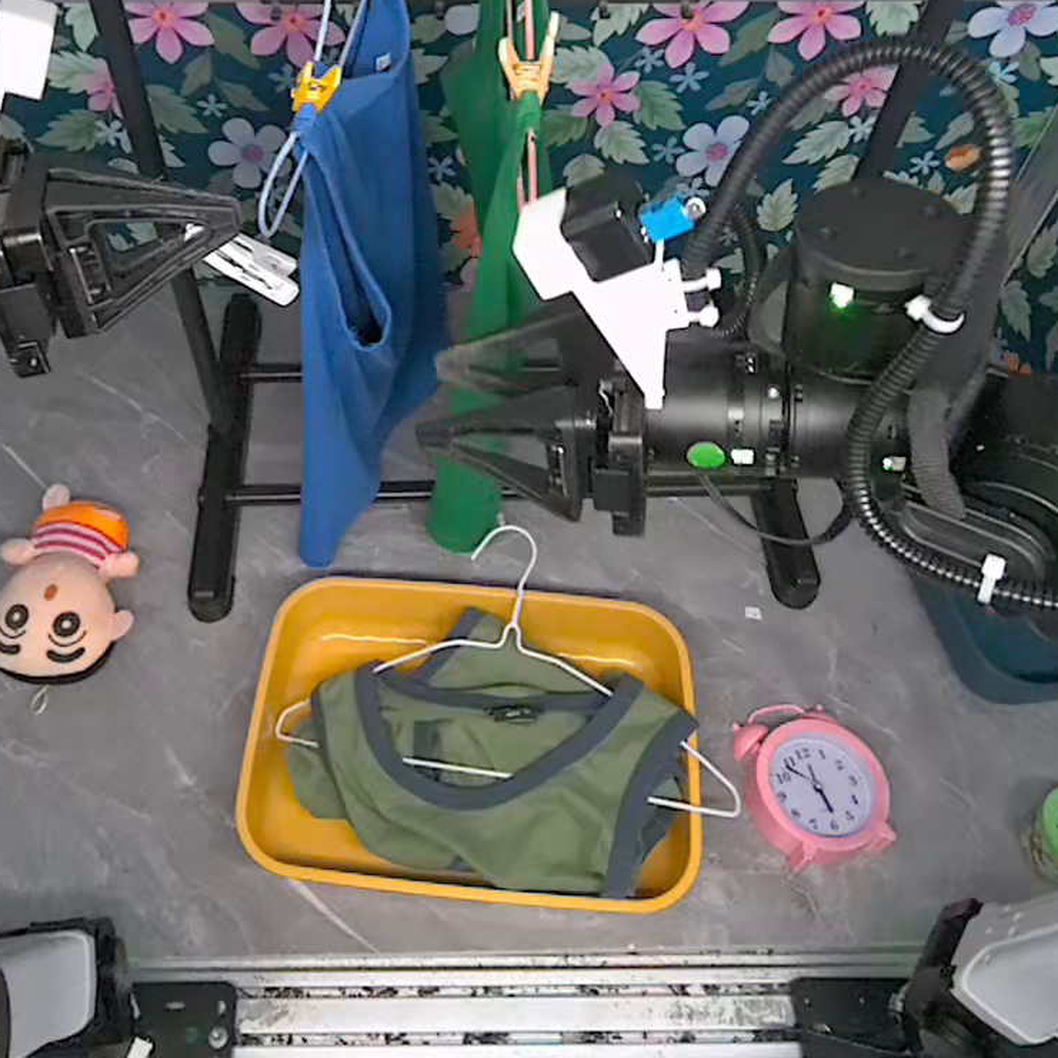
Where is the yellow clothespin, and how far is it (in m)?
(313, 87), 0.588 m
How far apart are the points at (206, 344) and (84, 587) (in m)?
0.239
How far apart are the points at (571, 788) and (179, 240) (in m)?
0.526
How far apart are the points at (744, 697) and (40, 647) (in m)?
0.609
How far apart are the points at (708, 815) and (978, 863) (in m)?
0.239
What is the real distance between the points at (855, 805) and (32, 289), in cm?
75.6
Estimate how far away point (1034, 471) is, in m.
0.374
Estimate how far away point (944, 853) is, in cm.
84.6
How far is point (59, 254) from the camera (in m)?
0.428
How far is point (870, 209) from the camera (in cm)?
38.2
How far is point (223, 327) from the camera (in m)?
1.166
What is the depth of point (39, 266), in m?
0.413
